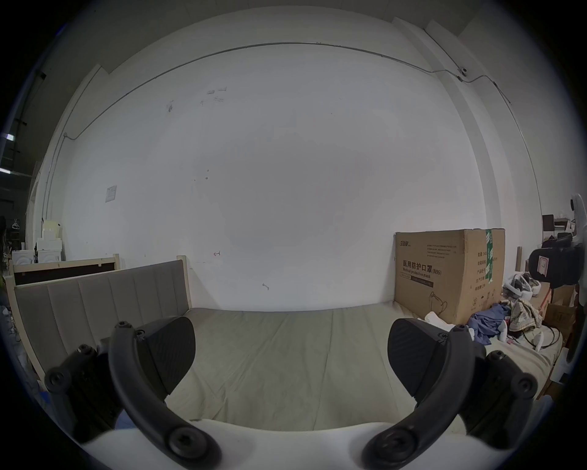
Looking at this photo, what's the depth of point (175, 105)? Measure in centimeters. Reply in plain English. Close to 113.9 centimeters.
Measure the straight-line distance from point (238, 302) to point (409, 212). Measure in centimeters. Reply in plain English. Straight line: 140.8 centimeters.
Please tell me the depth of point (270, 336) as seen from the camera. Measure in centimeters. Reply in plain English. Estimated at 76.1 centimeters.
